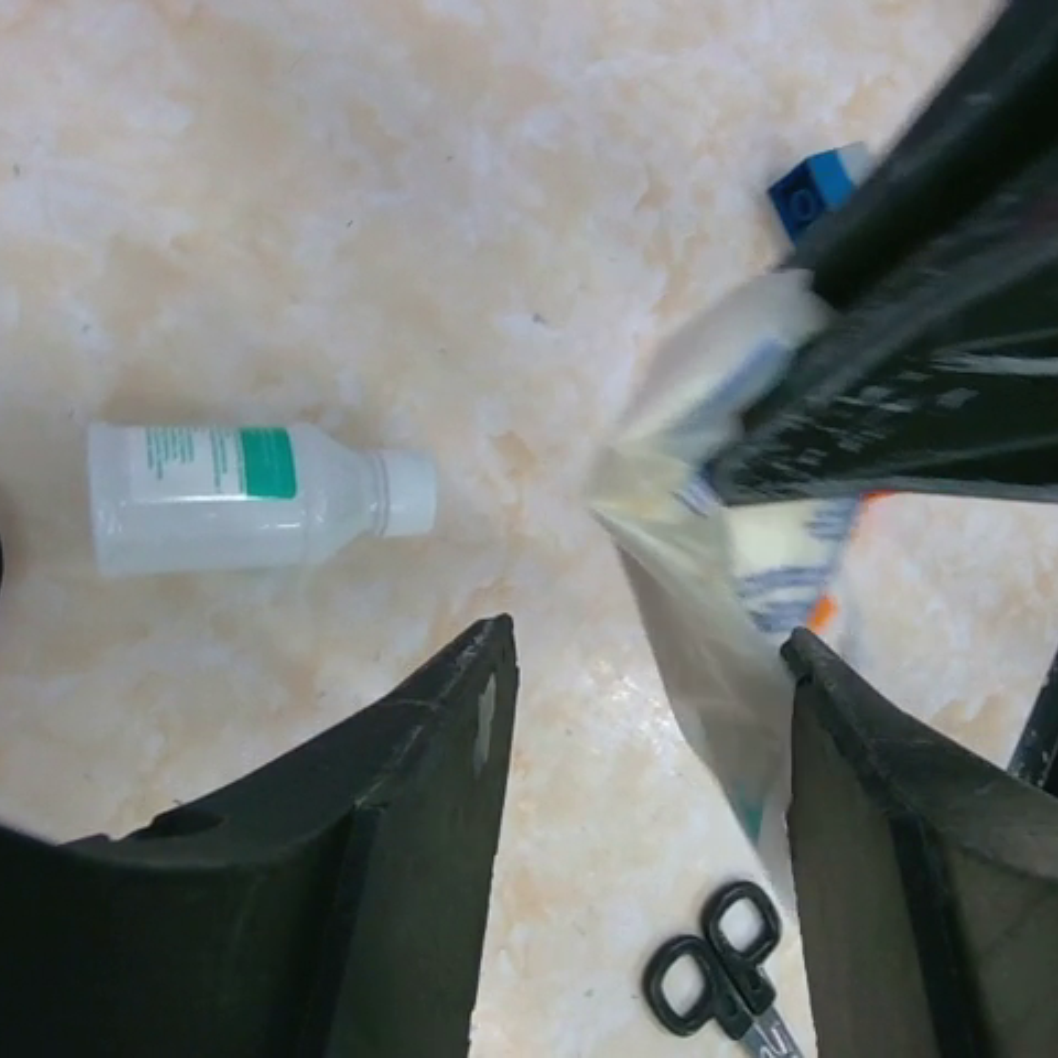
The white bottle: how long? Answer in cm. Roughly is fine. Spell it out. ten centimetres
I'm curious how wide the white bottle is. Answer in cm. Roughly is fine. Spell it out. four centimetres
Give me the depth of the white bottle. Answer in cm. Roughly is fine. Spell it out. twenty-seven centimetres
